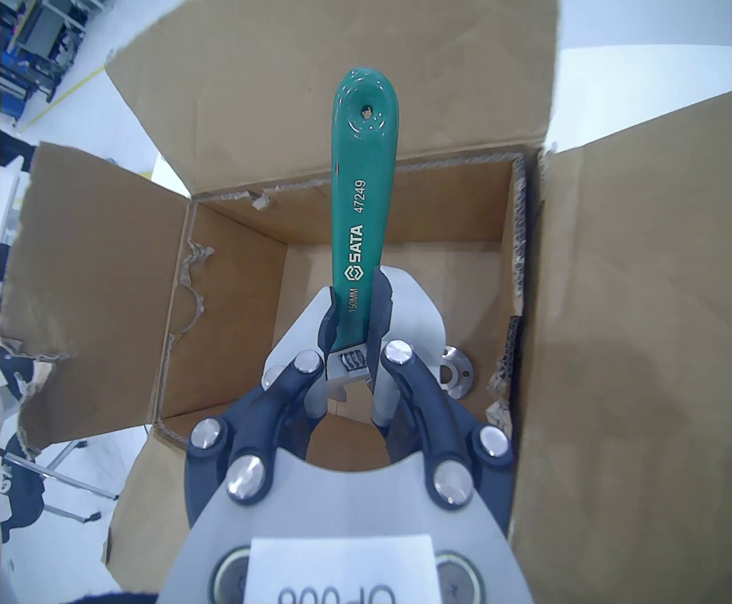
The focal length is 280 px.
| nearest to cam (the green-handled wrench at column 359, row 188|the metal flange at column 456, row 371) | The green-handled wrench. |
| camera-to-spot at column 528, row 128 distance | 13 cm. |
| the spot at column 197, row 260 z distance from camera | 29 cm. |
